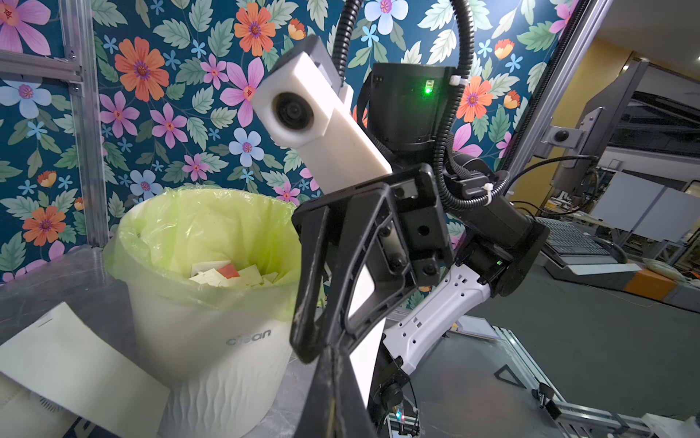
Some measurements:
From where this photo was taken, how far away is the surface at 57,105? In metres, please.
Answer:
~0.534 metres
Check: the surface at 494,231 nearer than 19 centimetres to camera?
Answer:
nope
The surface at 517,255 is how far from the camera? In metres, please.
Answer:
~0.381 metres
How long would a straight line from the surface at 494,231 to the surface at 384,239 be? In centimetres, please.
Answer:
~26.4 centimetres
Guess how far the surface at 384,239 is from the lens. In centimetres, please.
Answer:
~15.3 centimetres
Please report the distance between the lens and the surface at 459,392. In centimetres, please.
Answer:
~57.9 centimetres
